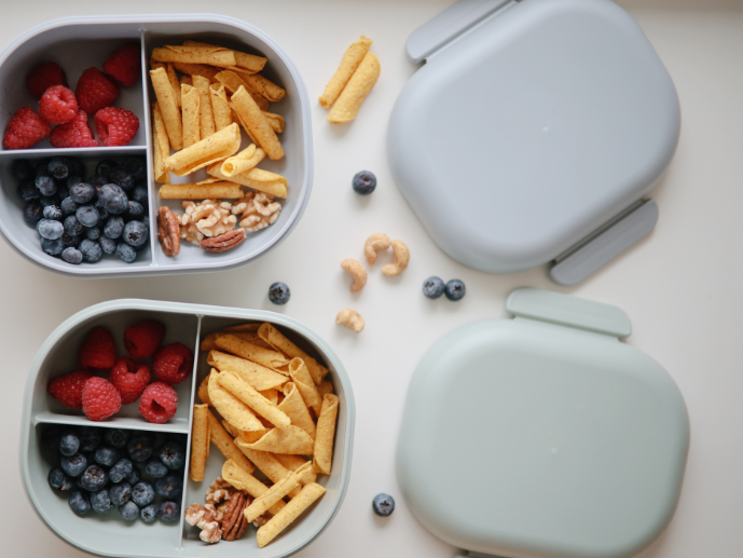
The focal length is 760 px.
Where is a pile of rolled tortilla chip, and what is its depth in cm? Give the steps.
Location: (265, 422)
Opposite edges: (246, 325), (283, 530)
Span in pixels = sqrt((283 - 246)^2 + (530 - 325)^2) = 208 px
Actual span ≈ 12.3 cm
Depth = focal length * actual span / span in pixels = 760 * 12.3 / 208 = 44.9 cm
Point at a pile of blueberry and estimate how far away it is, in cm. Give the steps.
Location: (118, 471)
Opposite edges: (43, 453), (182, 485)
Span in pixels = sqrt((182 - 43)^2 + (485 - 453)^2) = 143 px
Actual span ≈ 8.5 cm
Depth = focal length * actual span / span in pixels = 760 * 8.5 / 143 = 45.2 cm
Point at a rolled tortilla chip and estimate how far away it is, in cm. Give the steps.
Location: (201, 190)
Opposite edges: (157, 194), (242, 190)
Span in pixels = sqrt((242 - 157)^2 + (194 - 190)^2) = 85 px
Actual span ≈ 5.1 cm
Depth = focal length * actual span / span in pixels = 760 * 5.1 / 85 = 45.6 cm
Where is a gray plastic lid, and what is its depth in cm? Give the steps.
Location: (544, 436)
Opposite edges: (403, 423), (686, 449)
Span in pixels = sqrt((686 - 403)^2 + (449 - 423)^2) = 284 px
Actual span ≈ 18.2 cm
Depth = focal length * actual span / span in pixels = 760 * 18.2 / 284 = 48.7 cm
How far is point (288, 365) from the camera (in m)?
0.455
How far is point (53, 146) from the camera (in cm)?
45.3
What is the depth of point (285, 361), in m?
0.454
